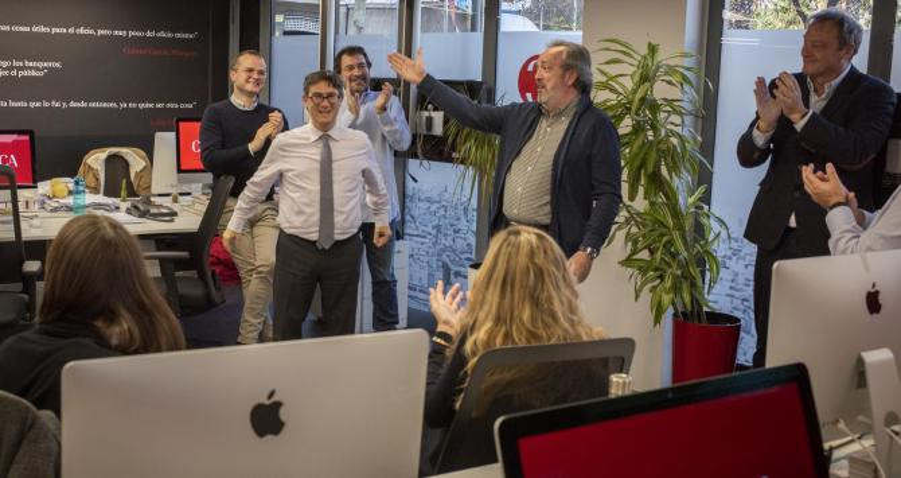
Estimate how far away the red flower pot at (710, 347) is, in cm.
463.3
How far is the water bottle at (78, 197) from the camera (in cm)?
607.8
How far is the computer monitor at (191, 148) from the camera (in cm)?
652.3
